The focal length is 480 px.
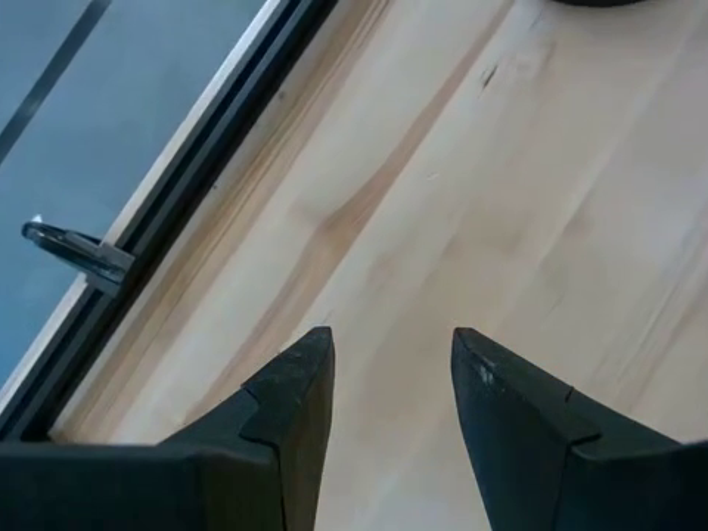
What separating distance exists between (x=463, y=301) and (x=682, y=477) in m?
0.203

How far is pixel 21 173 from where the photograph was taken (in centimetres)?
145.4

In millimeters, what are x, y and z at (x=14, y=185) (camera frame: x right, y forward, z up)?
(-1042, 1452, 246)

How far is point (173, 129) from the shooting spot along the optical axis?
1.346m

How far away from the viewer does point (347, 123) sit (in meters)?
0.278

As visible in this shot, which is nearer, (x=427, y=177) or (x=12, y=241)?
(x=427, y=177)

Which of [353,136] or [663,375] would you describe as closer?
[663,375]

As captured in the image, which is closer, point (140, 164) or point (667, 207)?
point (667, 207)

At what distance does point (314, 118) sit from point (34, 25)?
178.3cm

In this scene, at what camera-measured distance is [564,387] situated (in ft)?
0.248

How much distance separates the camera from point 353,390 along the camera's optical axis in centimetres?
24.9

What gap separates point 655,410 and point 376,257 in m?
0.150

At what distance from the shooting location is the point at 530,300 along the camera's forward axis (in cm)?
23.6

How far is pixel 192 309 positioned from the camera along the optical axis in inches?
10.98

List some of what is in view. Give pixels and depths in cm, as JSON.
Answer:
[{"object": "black frame rail", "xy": [174, 207], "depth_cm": 27.8}]

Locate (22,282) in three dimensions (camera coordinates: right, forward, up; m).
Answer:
(-0.963, 1.377, -0.049)

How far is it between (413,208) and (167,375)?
0.170m

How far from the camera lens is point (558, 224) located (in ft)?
0.786
